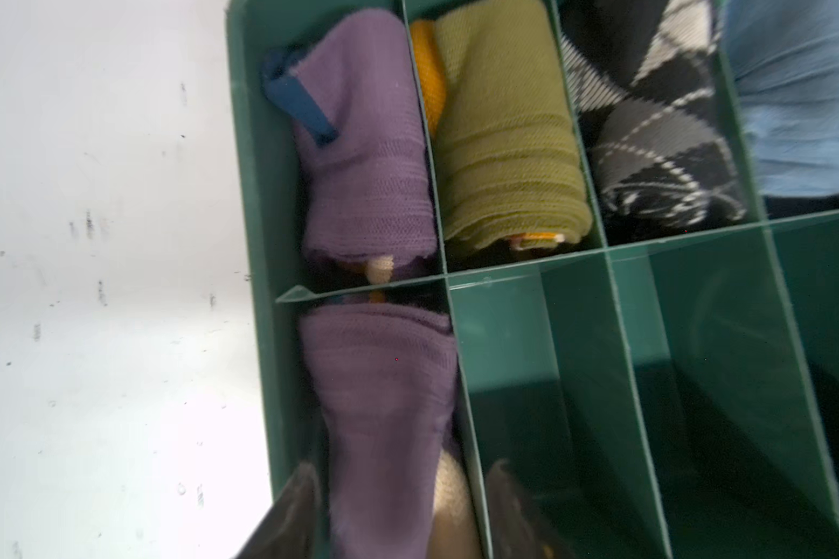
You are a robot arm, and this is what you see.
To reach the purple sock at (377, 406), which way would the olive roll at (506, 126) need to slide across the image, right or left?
left
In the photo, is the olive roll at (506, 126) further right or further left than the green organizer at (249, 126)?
right
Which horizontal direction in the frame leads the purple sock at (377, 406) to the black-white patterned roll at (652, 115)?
right
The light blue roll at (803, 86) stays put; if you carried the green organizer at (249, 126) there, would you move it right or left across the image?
right
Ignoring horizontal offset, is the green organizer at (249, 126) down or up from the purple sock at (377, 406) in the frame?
up
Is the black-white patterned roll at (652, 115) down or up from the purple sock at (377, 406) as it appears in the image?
up
